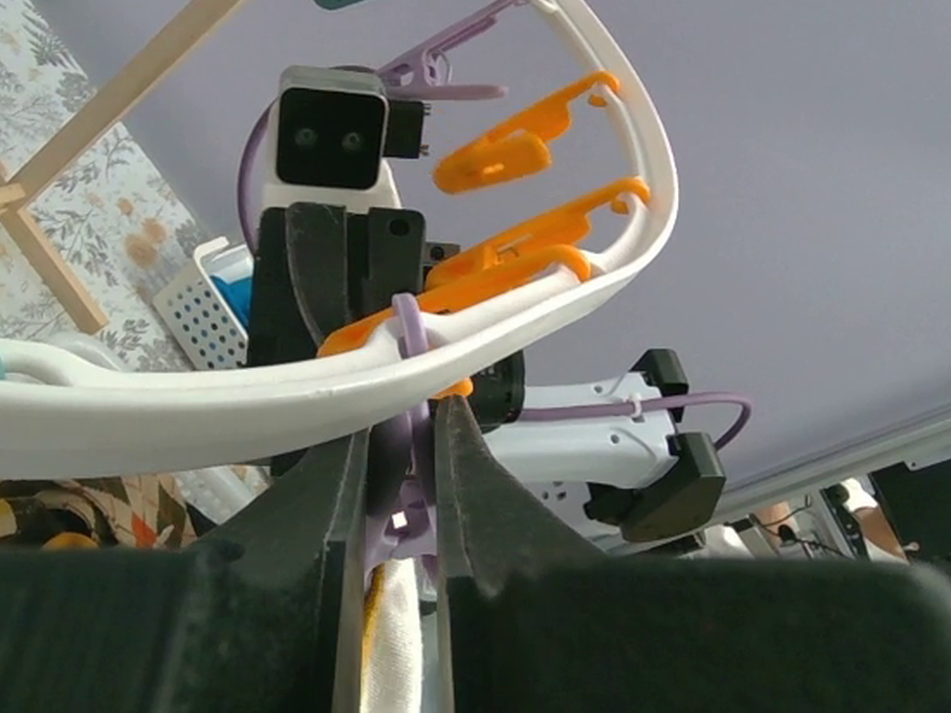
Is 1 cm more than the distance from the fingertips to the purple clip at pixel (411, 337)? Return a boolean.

false

